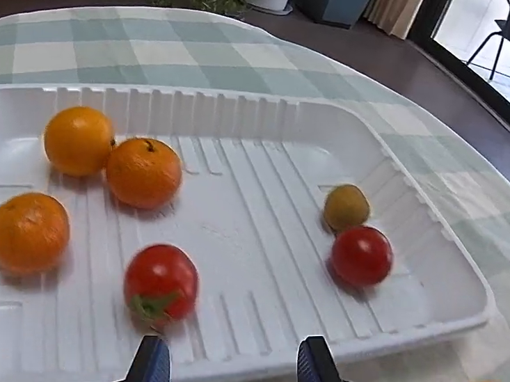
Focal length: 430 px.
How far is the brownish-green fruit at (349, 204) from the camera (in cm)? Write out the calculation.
Actual span: about 3.0 cm
Endpoints: (321, 216), (367, 198)
Span in the image = sqrt((367 - 321)^2 + (216 - 198)^2) = 49 px
Depth = focal length * actual span / span in the image = 430 * 3.0 / 49 = 26.3 cm
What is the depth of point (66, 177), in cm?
24.2
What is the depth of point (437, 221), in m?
0.242
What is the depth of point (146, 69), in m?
0.353
